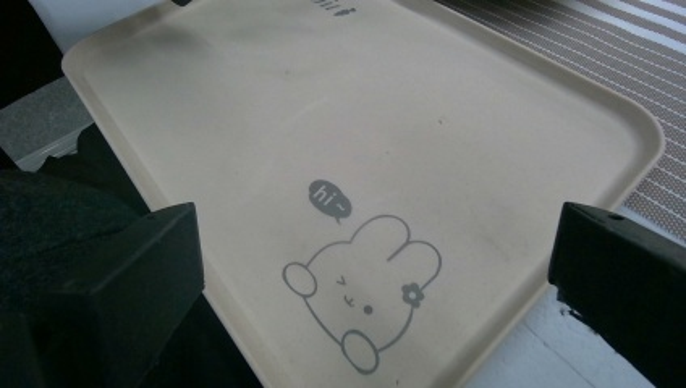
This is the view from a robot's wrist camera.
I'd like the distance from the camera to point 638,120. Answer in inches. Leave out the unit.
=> 8.5
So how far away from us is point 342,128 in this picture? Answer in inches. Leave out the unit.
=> 9.4
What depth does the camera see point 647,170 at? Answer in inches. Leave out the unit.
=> 7.5
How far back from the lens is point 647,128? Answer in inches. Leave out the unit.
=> 8.3
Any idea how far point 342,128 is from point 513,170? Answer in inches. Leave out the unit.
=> 4.4
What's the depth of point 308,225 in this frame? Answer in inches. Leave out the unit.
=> 8.0
